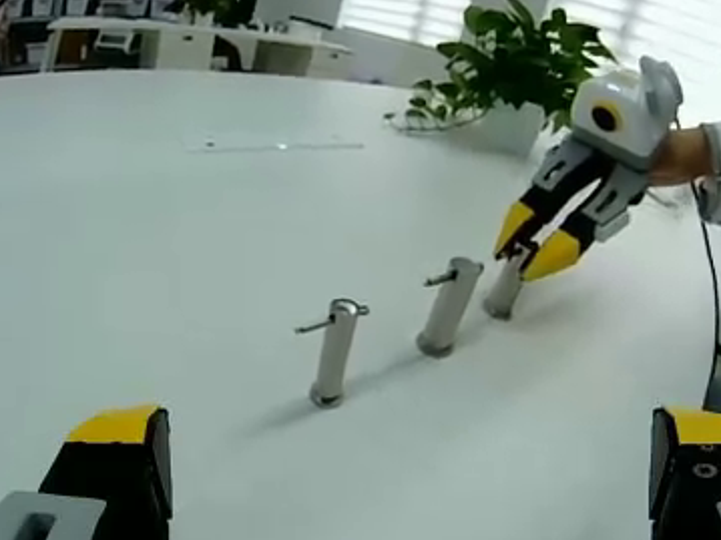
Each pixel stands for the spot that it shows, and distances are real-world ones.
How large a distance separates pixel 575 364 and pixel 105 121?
0.643 meters

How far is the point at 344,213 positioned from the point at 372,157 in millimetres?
213

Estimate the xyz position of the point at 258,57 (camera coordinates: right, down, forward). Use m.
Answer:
(-1.032, -2.015, 3.655)

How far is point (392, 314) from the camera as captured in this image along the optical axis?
0.302m

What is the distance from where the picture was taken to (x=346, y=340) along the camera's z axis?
0.197 metres

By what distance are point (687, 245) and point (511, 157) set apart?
0.422 metres

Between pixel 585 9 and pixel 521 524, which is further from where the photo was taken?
pixel 585 9

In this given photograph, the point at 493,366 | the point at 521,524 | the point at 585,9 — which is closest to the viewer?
the point at 521,524

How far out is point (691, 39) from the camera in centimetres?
154.1

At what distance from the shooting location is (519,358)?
0.285m

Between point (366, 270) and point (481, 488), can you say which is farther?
point (366, 270)

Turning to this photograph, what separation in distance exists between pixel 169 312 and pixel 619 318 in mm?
390

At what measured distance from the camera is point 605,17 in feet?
6.239

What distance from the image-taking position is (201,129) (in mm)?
559

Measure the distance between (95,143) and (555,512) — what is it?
1.877ft

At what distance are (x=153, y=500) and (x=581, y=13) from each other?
9.454 ft

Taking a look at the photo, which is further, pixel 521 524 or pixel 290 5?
pixel 290 5

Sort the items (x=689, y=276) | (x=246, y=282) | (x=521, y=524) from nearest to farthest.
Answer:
(x=521, y=524) < (x=246, y=282) < (x=689, y=276)

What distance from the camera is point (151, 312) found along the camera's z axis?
24.4 cm

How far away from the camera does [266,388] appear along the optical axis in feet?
0.722

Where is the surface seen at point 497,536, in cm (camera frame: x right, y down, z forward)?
(6.0, 12.8, 16.5)

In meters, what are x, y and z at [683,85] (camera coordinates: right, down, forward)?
(1.756, -0.980, 1.663)

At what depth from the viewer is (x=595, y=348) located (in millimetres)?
312
